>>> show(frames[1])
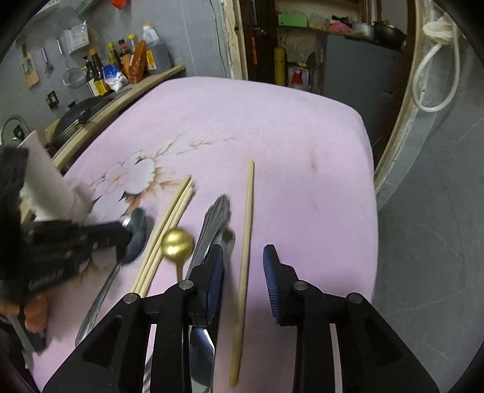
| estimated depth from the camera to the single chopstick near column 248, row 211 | 0.153 m |
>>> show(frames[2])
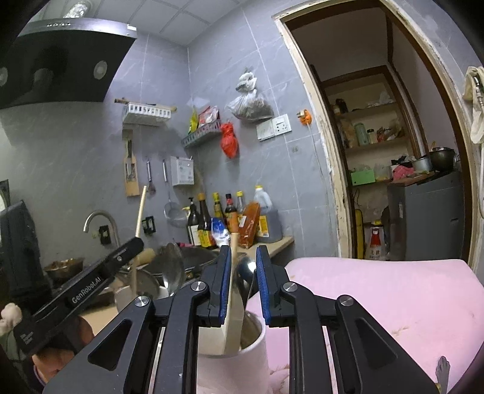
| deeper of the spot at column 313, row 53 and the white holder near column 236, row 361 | the spot at column 313, row 53 |
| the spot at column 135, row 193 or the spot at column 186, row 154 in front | the spot at column 135, row 193 |
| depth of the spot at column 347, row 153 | 1.705 m |
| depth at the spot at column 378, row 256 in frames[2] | 1.244 m |
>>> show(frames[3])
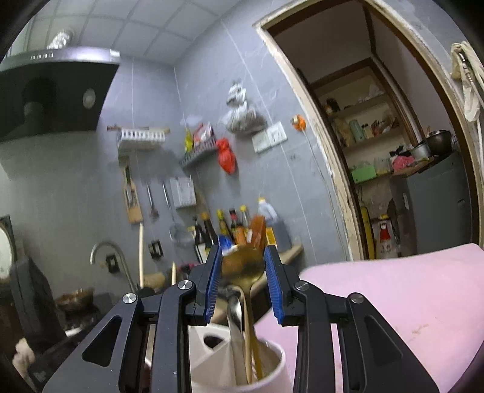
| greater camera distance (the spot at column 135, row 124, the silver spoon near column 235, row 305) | the spot at column 135, row 124 |
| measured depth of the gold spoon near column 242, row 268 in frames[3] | 0.108 m |
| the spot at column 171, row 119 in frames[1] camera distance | 0.262 m |
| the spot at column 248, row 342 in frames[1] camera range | 0.094 m |
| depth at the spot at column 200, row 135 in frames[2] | 0.954 m |
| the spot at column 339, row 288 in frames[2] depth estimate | 0.288 m |
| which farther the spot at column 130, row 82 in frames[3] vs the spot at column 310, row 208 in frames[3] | the spot at column 130, row 82 in frames[3] |
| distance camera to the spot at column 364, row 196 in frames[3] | 1.622 m |
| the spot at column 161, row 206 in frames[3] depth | 0.909 m |
